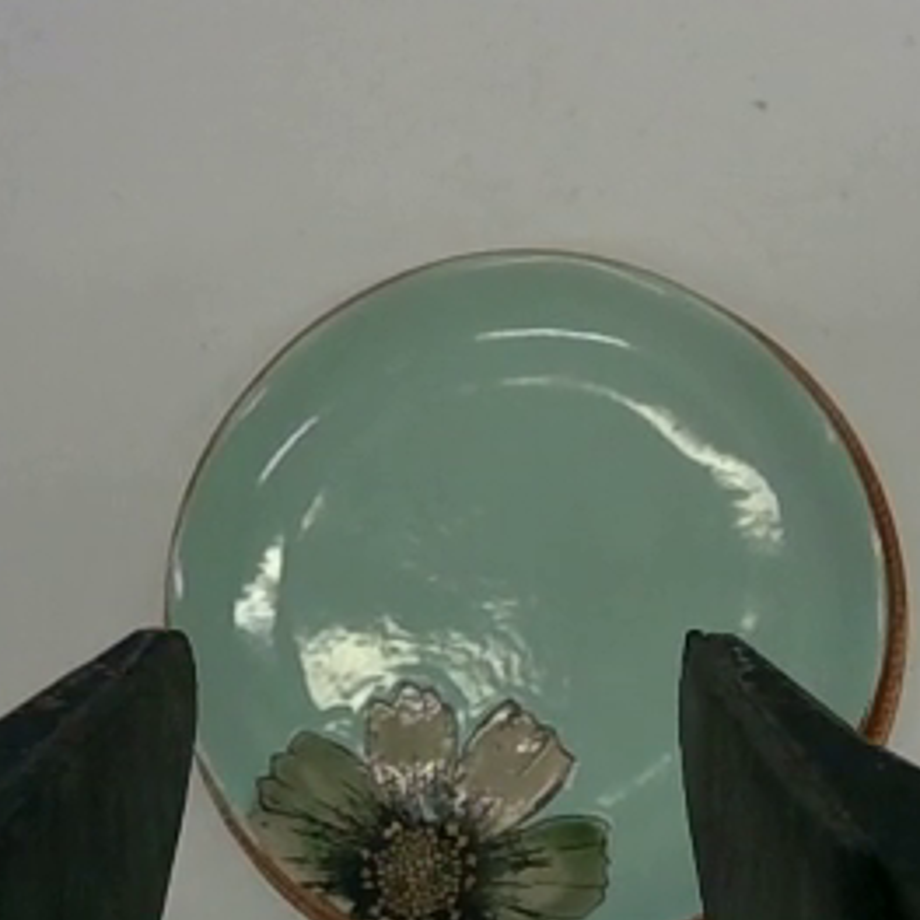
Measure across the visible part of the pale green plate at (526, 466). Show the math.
True size ≈ 19.6 cm
Edges: (286, 889), (758, 335)
Size in pixels = √((758 − 286)² + (889 − 335)²) = 728 px
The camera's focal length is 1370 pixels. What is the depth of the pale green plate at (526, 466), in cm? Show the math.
Depth = focal length × true size / size in pixels = 1370 × 19.6 / 728 = 36.9 cm
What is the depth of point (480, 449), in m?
0.398
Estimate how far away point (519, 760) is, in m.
0.375
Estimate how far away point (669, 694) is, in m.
0.376
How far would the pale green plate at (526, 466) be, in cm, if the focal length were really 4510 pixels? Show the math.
Depth = focal length × true size / size in pixels = 4510 × 19.6 / 728 = 121.4 cm
